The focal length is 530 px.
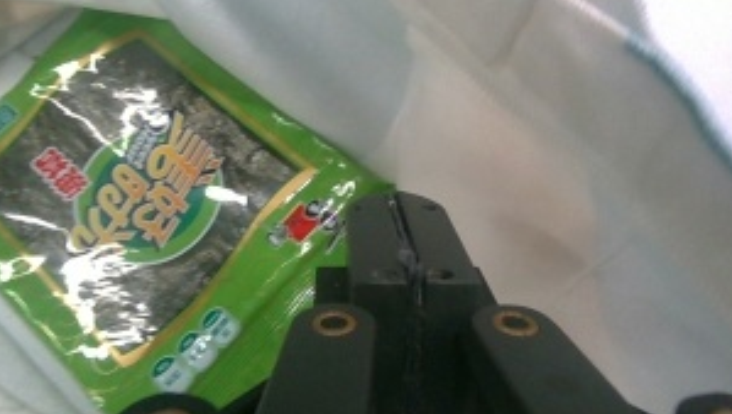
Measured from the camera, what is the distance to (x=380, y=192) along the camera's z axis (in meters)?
0.177

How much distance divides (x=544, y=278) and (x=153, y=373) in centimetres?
11.2

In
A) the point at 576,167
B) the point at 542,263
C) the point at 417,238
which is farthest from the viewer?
the point at 542,263

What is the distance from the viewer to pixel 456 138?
154 mm

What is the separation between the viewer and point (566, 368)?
63mm

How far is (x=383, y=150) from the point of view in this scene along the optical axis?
0.186 m

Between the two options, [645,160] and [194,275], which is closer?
[645,160]

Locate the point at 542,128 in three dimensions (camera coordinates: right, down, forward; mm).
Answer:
(37, -17, 114)

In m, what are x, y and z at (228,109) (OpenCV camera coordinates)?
(-0.049, -0.035, 0.187)

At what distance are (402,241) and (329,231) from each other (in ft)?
0.258

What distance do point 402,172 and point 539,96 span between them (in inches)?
3.00

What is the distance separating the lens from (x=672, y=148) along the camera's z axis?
3.56 inches

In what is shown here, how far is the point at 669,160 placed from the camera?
9.2cm

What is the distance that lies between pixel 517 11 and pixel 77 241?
148mm

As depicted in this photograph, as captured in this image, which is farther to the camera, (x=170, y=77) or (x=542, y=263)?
(x=170, y=77)

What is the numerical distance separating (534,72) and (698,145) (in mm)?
31

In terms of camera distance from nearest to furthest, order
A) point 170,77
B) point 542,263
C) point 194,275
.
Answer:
1. point 542,263
2. point 194,275
3. point 170,77

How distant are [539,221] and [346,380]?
9.2 cm

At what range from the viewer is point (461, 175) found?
0.156m

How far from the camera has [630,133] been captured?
0.309ft

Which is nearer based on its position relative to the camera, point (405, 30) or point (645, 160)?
point (645, 160)

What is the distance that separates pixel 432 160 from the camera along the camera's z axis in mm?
165

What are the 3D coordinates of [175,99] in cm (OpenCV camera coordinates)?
(-6.9, -3.9, 18.9)
